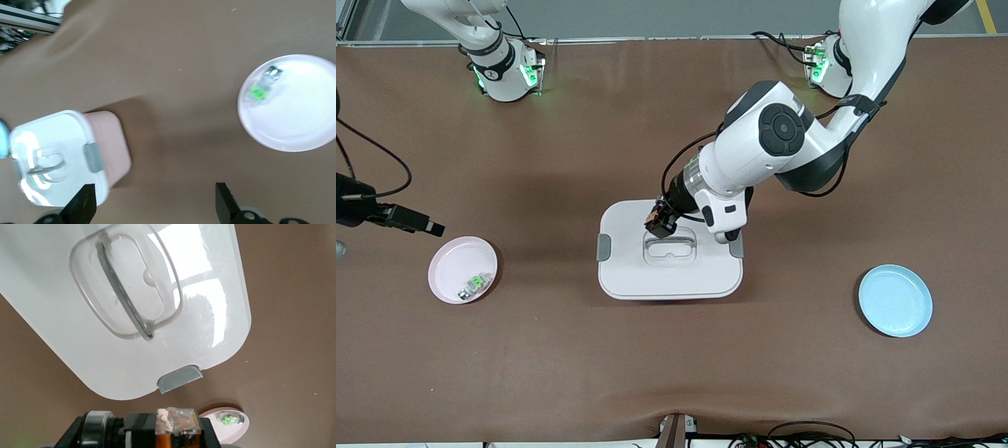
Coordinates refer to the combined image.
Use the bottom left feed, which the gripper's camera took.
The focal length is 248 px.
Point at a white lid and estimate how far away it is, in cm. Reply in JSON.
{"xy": [48, 249], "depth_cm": 22.5}
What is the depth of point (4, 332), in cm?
42.3
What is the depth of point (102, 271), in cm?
24.5
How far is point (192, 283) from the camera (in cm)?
26.9
